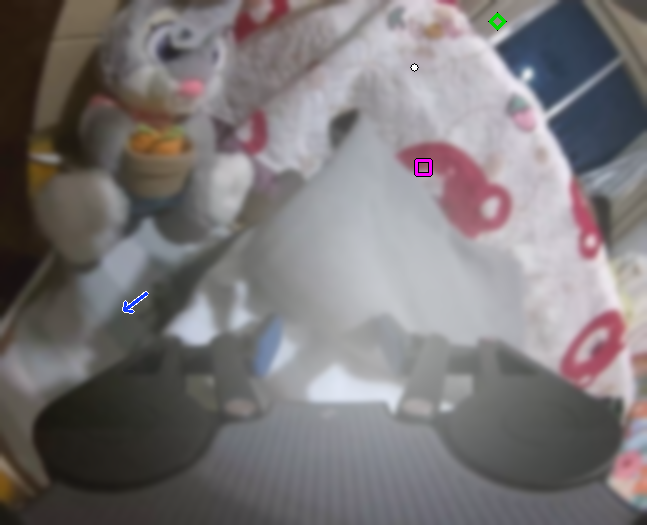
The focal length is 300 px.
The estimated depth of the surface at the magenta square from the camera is 42.6 centimetres.
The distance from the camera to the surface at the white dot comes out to 37.4 centimetres.
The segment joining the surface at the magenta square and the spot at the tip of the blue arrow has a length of 45.2 centimetres.
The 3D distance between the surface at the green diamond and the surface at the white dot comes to 218.7 centimetres.
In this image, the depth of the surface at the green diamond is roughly 148.5 centimetres.
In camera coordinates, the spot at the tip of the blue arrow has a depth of 29.1 centimetres.
